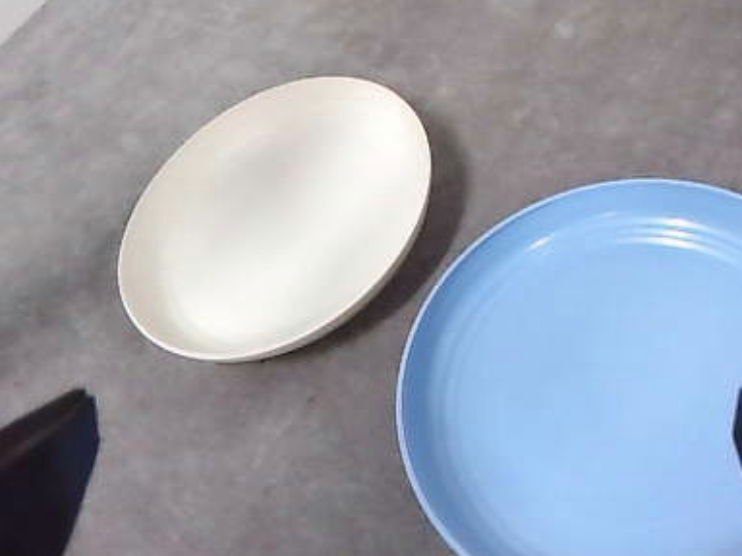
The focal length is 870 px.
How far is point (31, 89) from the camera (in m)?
0.723
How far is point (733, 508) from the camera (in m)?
0.337
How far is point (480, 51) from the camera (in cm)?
55.3
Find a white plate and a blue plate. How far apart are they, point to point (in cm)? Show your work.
White plate: pixel (277, 219), depth ≈ 52.9 cm
Blue plate: pixel (582, 352), depth ≈ 39.5 cm
Difference across the image ≈ 17.0 cm
Depth difference = 52.9 - 39.5 = 13.4 cm
Distance = √(difference across the image² + depth difference²) = √(17.0² + 13.4²) = 21.6 cm
